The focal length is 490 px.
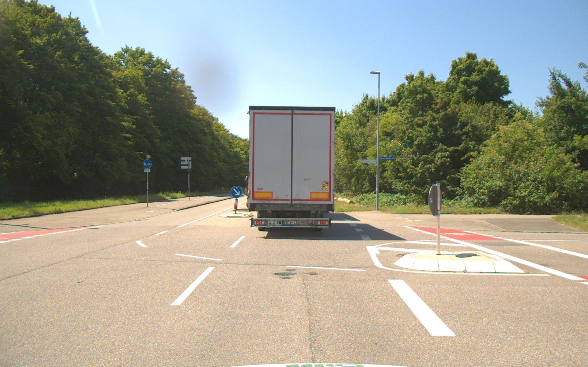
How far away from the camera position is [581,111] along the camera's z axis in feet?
94.4

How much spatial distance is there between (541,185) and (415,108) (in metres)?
12.1

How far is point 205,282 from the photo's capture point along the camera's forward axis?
7.75 m

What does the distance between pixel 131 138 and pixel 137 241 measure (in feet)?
146

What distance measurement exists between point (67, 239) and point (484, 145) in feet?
83.7

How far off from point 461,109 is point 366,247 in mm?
27296

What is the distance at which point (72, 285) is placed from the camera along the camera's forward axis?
25.0 feet

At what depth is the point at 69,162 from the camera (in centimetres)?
4283

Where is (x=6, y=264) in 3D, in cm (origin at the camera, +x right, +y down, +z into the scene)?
(-567, 156, 960)

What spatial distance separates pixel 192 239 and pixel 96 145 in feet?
116

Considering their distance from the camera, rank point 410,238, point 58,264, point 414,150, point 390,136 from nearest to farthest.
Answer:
1. point 58,264
2. point 410,238
3. point 414,150
4. point 390,136

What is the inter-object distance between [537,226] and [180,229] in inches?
530

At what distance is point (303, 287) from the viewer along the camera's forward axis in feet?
24.5

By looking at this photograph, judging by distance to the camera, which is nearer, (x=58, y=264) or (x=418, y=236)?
(x=58, y=264)

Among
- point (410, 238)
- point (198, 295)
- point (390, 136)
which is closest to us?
point (198, 295)

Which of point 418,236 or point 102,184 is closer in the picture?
point 418,236

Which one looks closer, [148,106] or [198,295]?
[198,295]

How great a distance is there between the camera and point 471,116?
31.9 meters

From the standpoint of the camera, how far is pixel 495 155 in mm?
26313

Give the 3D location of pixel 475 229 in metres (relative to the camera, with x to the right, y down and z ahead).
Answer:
(6.65, 1.77, 18.60)

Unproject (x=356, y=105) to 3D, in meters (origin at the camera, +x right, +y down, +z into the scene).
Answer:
(6.82, -8.46, 58.35)

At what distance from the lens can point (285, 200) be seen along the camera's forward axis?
14112 millimetres

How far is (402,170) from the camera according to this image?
34349mm
